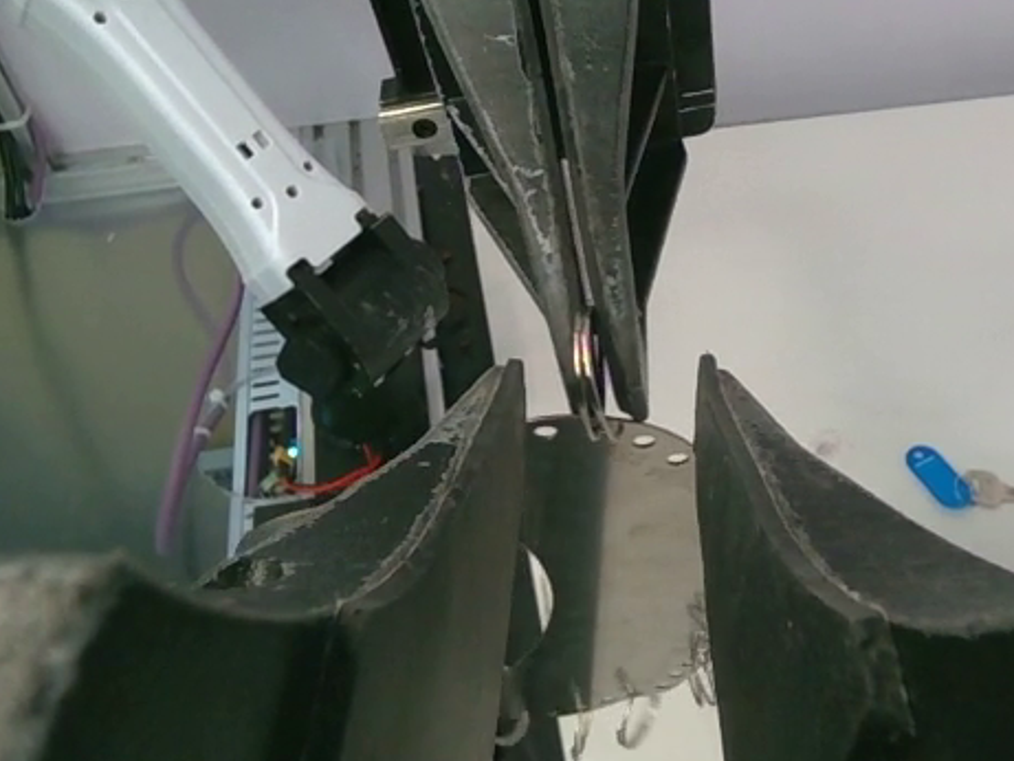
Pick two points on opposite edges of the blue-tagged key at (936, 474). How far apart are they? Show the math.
Physical span ≈ 4.6 cm
Endpoints: (911, 449), (969, 507)
Apparent span = √((969 − 911)² + (507 − 449)²) = 82 px
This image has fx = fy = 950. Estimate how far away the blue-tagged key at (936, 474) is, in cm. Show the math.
Depth = focal length × physical span / apparent span = 950 × 4.6 / 82 = 53.3 cm
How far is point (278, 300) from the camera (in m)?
0.481
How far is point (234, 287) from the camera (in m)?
0.670
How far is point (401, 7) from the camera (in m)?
0.197
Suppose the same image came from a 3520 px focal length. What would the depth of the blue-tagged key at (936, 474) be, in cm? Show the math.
Depth = focal length × physical span / apparent span = 3520 × 4.6 / 82 = 197.5 cm
